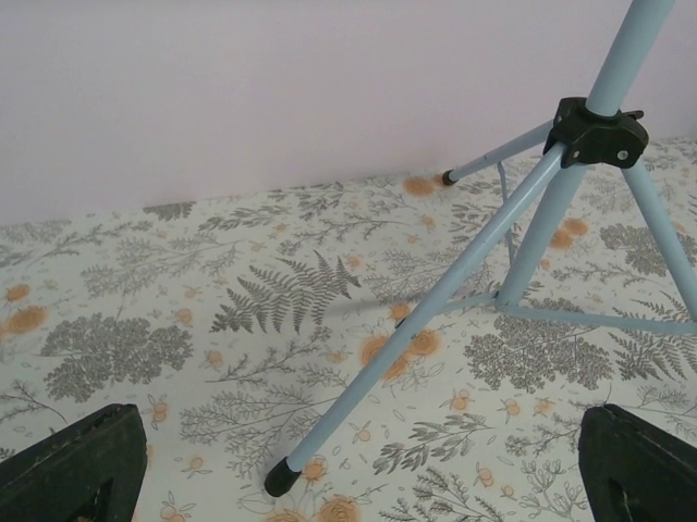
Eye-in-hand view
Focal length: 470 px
the hub at [597, 133] depth from viewpoint (mm): 279
point [551, 408] distance from lens (mm): 411
point [107, 482] distance from lens (mm): 83
real distance point [625, 258] to the hub at [597, 133] (mm): 333
